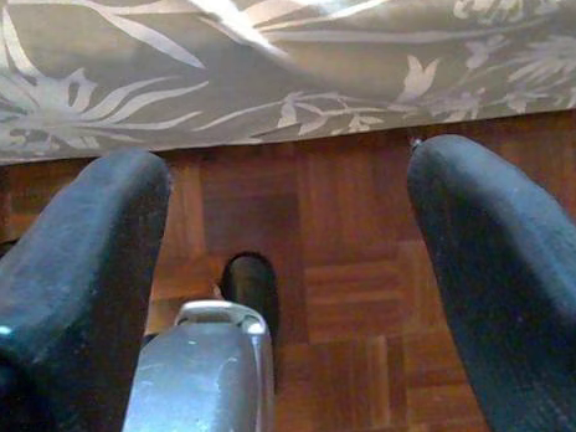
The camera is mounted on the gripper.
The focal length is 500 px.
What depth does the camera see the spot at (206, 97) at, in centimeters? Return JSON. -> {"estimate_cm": 37.4}
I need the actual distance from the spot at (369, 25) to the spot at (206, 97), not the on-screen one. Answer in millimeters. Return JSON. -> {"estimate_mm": 135}
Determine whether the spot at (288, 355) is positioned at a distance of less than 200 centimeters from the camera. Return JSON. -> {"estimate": true}
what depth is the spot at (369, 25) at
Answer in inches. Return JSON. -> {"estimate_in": 12.0}
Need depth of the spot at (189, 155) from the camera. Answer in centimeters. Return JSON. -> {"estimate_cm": 68.0}
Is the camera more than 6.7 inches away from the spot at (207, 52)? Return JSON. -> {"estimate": true}
